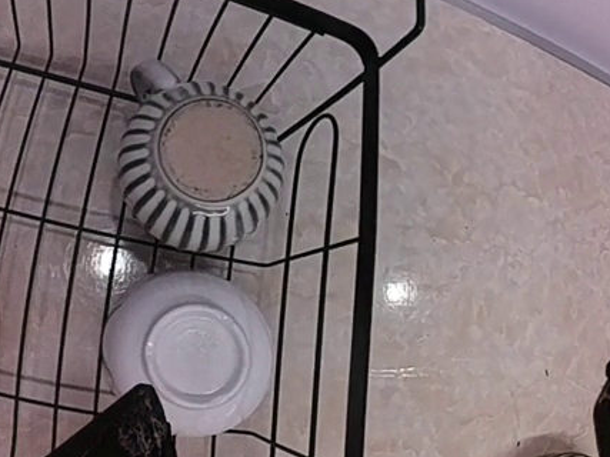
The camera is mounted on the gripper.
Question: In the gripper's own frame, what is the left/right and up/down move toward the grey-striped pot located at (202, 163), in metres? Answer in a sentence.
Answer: It's 0.09 m to the left and 0.03 m down.

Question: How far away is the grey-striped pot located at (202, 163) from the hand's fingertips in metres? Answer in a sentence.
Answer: Distance is 0.20 m.

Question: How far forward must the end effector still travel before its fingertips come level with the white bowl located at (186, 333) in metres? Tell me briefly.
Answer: 0.12 m.

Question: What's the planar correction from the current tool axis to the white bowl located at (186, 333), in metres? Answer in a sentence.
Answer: The in-plane displacement from the gripper axis to the white bowl located at (186, 333) amounts to 0.10 m to the left and 0.11 m down.

